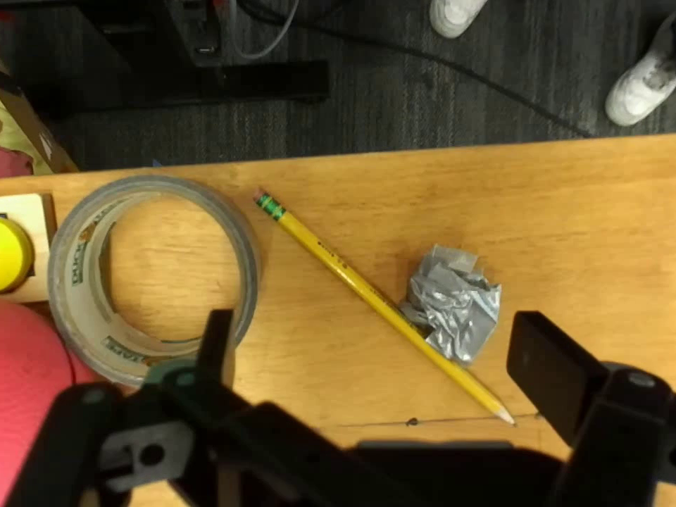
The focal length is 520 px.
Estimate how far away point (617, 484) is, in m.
0.08
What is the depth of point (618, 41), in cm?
110.6
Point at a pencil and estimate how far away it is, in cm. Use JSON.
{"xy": [385, 308], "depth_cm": 26.2}
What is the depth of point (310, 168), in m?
0.26
